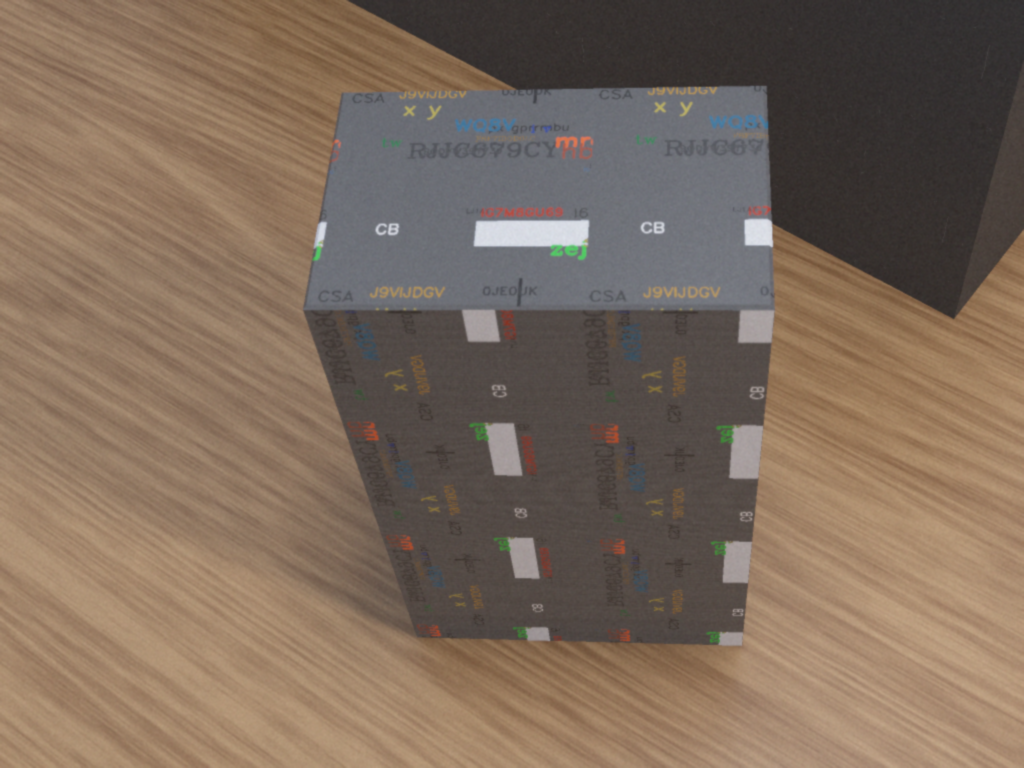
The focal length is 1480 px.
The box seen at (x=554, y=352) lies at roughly 12 inches from the camera.
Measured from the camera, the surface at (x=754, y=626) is 17 inches away.
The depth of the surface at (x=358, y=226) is 12 inches.
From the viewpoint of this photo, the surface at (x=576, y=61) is 21 inches away.
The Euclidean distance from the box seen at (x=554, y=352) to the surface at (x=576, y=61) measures 9 inches.
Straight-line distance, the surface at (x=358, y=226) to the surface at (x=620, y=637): 7 inches.
